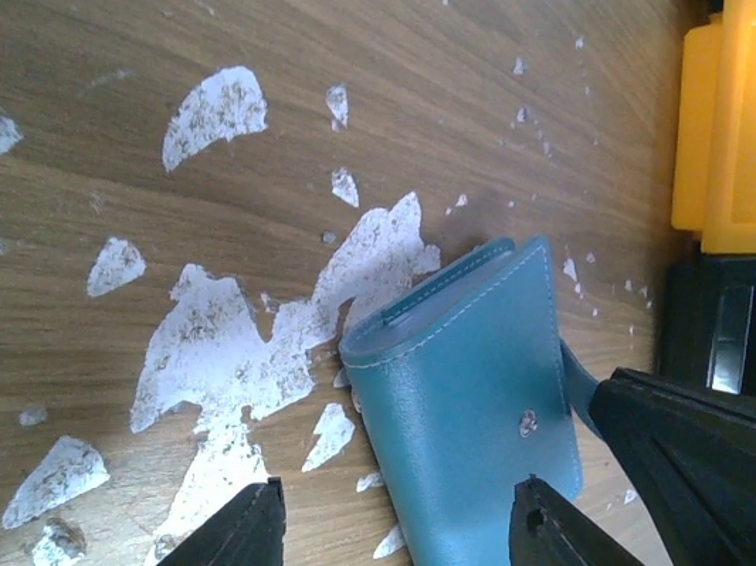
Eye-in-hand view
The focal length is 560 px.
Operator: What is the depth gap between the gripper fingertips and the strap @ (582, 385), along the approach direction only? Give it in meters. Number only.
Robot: 0.080
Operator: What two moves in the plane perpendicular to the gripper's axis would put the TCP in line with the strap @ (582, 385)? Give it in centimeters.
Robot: 6.0 right, then 2.4 down
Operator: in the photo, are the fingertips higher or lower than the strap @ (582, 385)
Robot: lower
